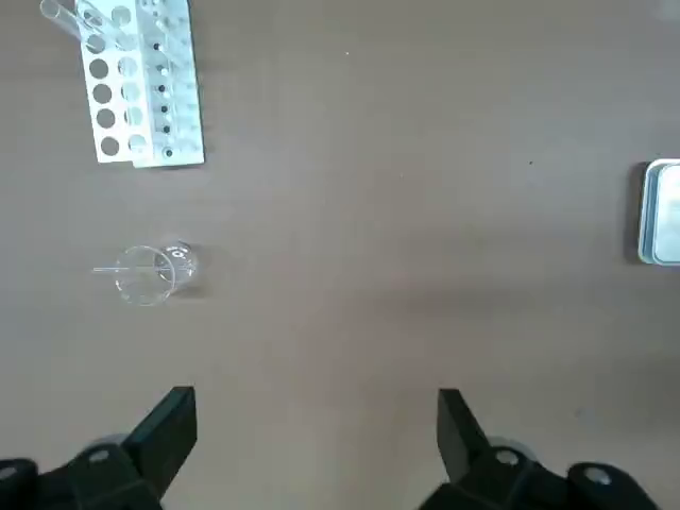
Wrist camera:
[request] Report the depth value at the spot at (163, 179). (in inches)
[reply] 23.4 in
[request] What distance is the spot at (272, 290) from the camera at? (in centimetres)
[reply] 61.8 cm
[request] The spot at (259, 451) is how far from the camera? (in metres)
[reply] 0.655 m
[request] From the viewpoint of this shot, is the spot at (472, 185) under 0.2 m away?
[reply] no
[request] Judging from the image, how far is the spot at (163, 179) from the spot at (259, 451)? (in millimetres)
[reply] 446 mm
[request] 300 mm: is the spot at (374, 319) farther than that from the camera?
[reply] yes
